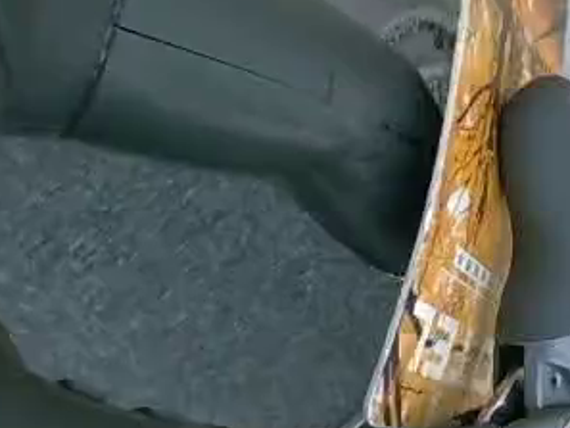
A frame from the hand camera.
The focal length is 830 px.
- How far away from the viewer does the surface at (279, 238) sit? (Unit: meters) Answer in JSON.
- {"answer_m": 1.087}
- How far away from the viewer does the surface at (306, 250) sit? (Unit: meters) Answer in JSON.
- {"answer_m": 1.093}
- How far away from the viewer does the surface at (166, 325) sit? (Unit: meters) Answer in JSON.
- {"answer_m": 1.190}
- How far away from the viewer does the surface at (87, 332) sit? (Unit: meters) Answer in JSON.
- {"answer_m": 1.205}
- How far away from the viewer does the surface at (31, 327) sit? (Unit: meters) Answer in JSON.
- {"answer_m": 1.203}
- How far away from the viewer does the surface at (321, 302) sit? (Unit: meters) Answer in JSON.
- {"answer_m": 1.139}
